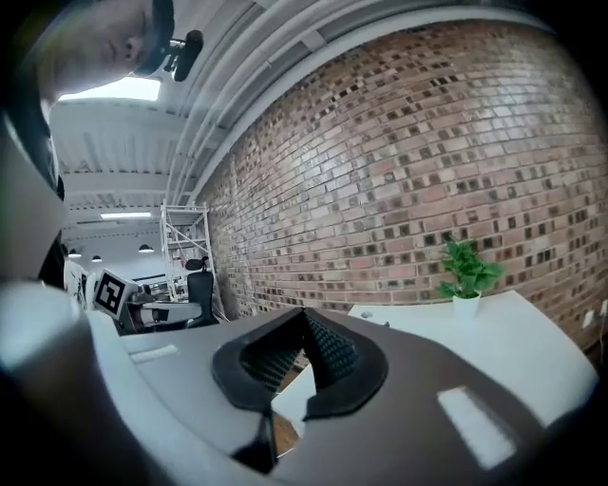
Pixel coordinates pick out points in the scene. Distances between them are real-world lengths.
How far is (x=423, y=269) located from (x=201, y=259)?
178.3cm

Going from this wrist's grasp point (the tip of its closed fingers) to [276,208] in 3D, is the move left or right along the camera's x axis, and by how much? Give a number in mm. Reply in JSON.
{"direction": "left", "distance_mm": 186}

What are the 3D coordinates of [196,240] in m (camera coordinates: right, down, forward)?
(-1.468, 0.014, 1.687)

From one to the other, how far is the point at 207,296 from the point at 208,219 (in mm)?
1162

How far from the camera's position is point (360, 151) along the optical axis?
620mm

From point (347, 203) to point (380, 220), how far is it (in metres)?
0.18

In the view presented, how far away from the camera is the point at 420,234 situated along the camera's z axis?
0.51 meters

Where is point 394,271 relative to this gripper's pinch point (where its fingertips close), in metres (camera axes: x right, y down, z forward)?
(0.417, 0.090, 0.477)

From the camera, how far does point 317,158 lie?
2.514 feet

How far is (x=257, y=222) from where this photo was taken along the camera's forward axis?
114.0 centimetres

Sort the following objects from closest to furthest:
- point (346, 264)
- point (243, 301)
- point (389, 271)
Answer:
point (389, 271)
point (346, 264)
point (243, 301)

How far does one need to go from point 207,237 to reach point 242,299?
103.1 cm

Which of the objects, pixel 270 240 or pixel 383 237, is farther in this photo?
pixel 270 240

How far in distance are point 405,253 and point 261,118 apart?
1.50 metres

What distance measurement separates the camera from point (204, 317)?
115.3cm

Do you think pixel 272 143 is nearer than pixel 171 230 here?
Yes

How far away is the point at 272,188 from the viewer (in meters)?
1.01

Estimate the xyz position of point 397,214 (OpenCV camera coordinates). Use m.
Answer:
(0.407, -0.112, 0.560)

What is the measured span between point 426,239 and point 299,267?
0.70m

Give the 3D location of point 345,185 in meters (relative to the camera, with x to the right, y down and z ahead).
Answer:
(0.208, -0.275, 0.691)

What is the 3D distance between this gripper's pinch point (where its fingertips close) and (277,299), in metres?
1.07

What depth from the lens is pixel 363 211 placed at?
0.65 m

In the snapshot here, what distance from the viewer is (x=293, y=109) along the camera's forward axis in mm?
831

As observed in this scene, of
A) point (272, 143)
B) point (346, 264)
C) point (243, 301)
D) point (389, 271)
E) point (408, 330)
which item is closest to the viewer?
point (408, 330)

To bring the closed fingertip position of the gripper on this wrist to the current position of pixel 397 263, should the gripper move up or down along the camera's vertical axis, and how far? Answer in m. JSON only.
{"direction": "down", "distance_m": 0.054}

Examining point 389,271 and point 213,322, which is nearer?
point 389,271

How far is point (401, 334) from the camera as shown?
0.06 metres
